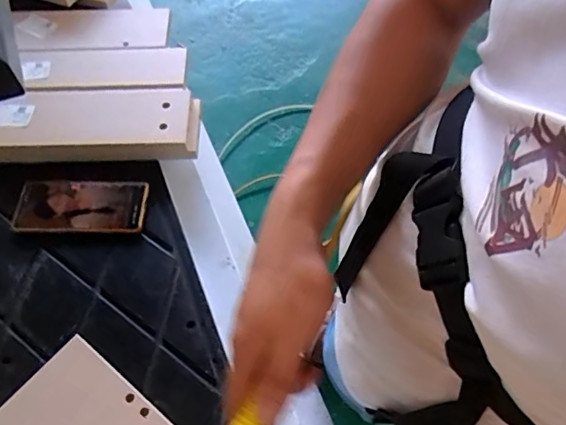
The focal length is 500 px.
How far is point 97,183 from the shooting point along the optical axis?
2.207ft

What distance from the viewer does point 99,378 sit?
0.54 metres

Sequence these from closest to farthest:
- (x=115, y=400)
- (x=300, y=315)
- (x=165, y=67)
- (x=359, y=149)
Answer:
(x=300, y=315), (x=359, y=149), (x=115, y=400), (x=165, y=67)

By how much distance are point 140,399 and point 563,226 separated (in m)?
0.46

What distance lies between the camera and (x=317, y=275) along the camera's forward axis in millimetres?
340

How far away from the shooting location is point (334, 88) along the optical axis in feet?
1.30

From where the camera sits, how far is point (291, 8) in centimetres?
223.3

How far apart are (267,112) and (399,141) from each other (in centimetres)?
151.3

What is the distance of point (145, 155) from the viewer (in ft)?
2.29

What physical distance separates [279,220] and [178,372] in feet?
0.95

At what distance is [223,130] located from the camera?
185.5 centimetres

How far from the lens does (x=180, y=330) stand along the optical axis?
58.3 centimetres

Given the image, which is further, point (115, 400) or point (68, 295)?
point (68, 295)

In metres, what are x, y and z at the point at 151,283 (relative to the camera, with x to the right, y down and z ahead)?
(-0.159, 0.086, 0.607)

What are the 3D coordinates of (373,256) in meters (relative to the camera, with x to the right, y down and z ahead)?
(0.074, 0.036, 0.407)

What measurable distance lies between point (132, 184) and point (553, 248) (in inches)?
22.43

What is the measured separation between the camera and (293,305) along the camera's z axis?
1.094ft

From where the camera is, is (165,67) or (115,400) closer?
(115,400)

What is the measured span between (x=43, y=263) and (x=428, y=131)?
1.621ft

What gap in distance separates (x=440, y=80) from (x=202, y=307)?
1.215 feet

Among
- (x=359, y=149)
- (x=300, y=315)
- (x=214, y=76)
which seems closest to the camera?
(x=300, y=315)

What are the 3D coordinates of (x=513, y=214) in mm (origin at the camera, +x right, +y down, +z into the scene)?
(109, 1, 232)

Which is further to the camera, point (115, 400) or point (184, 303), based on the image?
point (184, 303)
